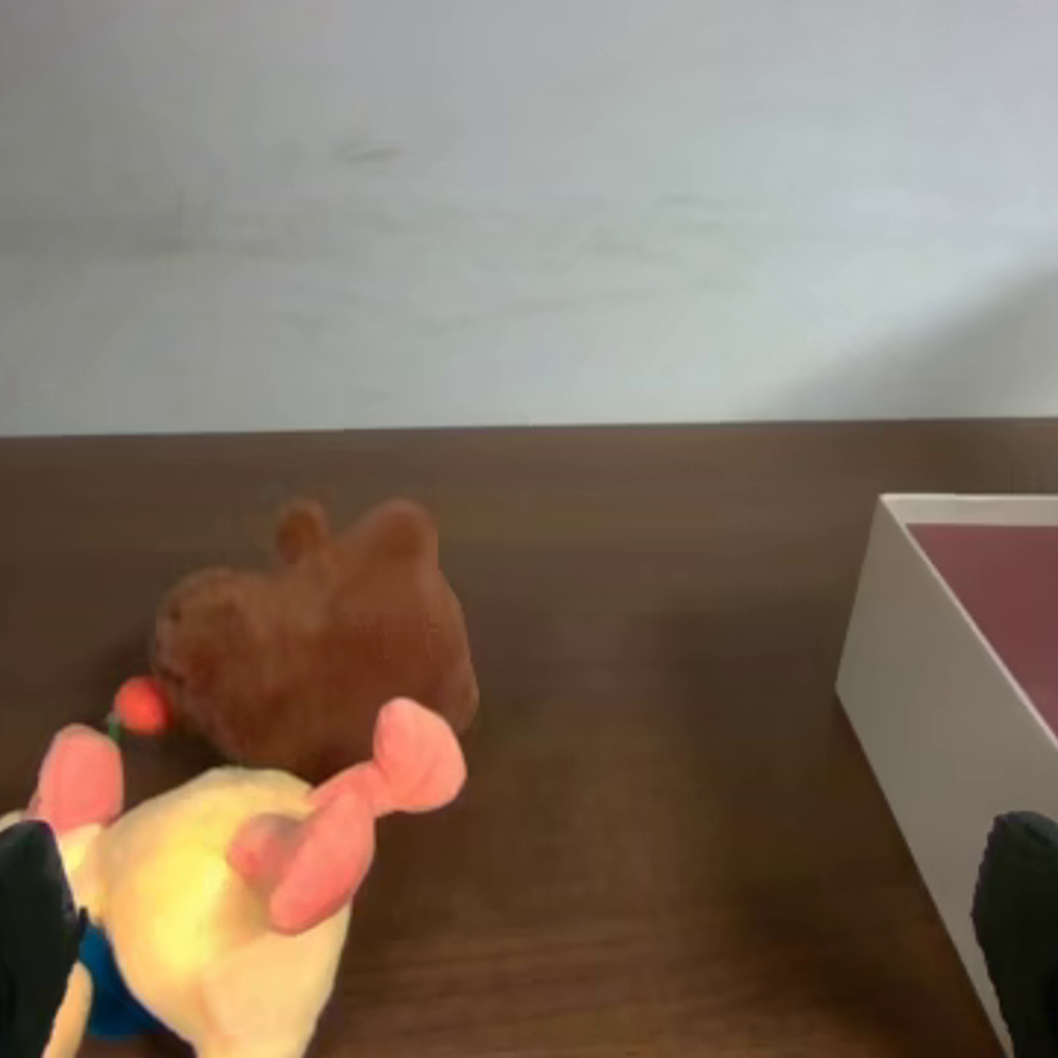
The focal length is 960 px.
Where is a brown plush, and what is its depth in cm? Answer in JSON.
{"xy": [307, 642], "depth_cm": 32.3}
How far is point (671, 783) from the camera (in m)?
0.350
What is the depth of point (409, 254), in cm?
57.0
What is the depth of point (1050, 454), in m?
0.610
